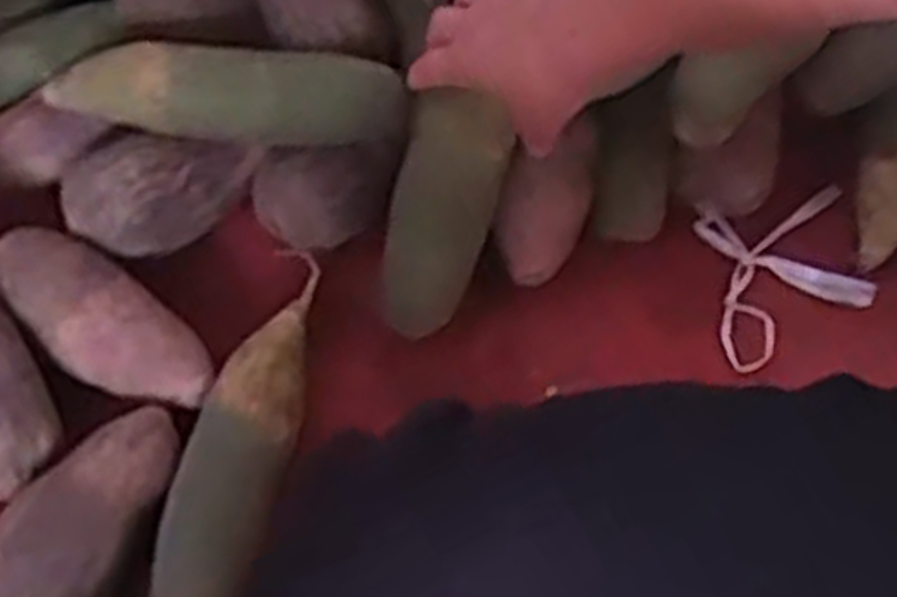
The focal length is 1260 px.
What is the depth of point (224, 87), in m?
0.717
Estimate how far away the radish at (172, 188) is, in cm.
76.5
